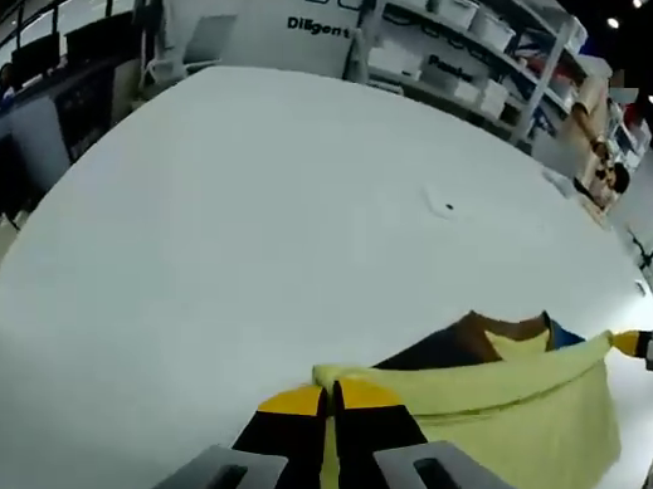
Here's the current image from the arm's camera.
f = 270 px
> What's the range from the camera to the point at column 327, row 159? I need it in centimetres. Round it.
30 cm
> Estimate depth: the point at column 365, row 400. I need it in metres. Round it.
0.09 m
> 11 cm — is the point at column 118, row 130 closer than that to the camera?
No
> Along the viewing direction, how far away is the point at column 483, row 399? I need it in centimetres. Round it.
13 cm
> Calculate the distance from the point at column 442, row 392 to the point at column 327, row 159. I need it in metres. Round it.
0.27 m
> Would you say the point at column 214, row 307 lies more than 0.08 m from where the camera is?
Yes
